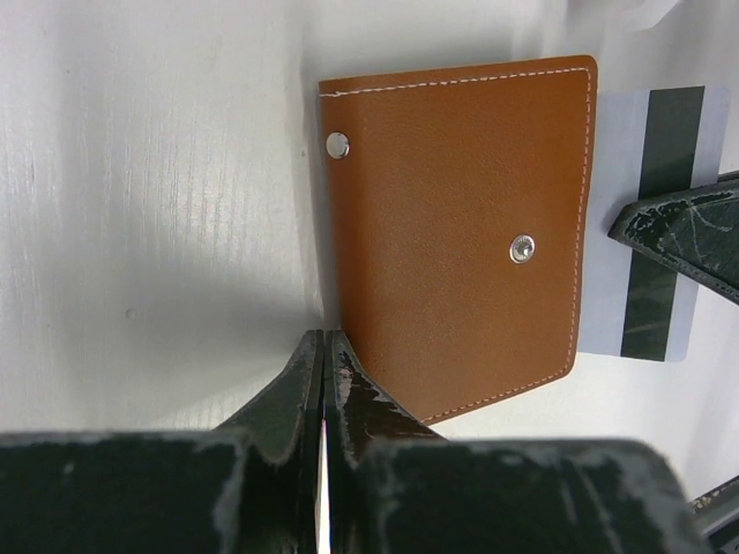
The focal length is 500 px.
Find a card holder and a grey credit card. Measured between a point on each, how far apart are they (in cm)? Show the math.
Card holder: pixel (461, 144), depth ≈ 13.4 cm
Grey credit card: pixel (658, 126), depth ≈ 14.3 cm
Offset in the image plane ≈ 6.1 cm
Depth offset = 14.3 - 13.4 = 0.9 cm
Total distance = √(offset in the image plane² + depth offset²) = √(6.1² + 0.9²) = 6.2 cm
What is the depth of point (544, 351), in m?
0.165
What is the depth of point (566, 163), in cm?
14.7
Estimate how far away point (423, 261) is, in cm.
14.0
